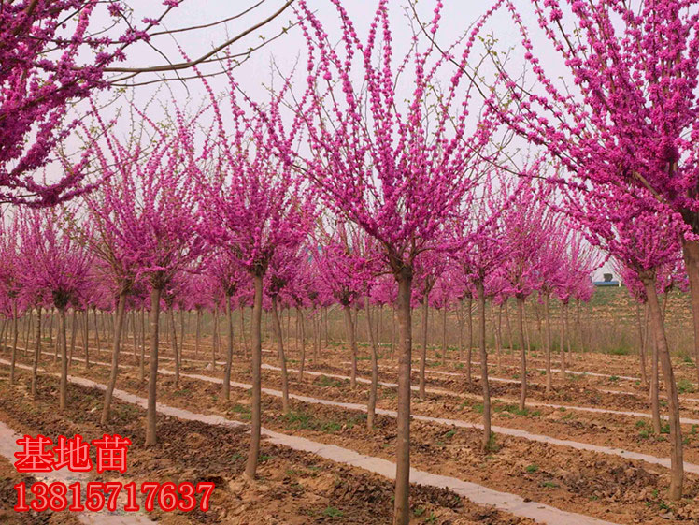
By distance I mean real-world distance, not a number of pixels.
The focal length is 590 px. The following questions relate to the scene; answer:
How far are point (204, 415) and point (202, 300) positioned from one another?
17458 millimetres

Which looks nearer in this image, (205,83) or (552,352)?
(205,83)

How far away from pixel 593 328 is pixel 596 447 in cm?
2227

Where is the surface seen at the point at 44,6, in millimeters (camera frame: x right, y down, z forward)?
(-1649, -1384, 3197)

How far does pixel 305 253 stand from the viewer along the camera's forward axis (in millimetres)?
14601

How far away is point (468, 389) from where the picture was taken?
16.0 m

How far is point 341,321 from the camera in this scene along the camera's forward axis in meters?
44.4

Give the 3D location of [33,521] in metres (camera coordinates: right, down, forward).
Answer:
(-3.71, 3.03, 6.94)

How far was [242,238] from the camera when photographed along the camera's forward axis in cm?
841

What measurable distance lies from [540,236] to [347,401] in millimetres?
6346

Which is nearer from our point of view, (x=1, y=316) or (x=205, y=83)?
(x=205, y=83)

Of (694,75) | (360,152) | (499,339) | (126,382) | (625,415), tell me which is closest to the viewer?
(694,75)

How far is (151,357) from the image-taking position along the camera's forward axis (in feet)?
34.3

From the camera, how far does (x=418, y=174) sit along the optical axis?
5785 mm

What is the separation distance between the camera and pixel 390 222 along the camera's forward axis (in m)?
5.82

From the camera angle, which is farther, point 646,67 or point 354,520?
point 354,520

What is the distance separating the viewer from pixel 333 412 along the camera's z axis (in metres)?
13.3

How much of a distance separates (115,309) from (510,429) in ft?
71.6

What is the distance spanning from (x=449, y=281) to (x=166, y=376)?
12.1 meters

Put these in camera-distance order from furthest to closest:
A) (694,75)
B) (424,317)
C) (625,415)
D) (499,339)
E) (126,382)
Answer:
(499,339) → (126,382) → (424,317) → (625,415) → (694,75)

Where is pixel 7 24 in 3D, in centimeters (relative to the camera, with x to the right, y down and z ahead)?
(-175, -121, 302)

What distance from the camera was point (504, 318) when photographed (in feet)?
172

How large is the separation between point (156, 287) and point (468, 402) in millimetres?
7527
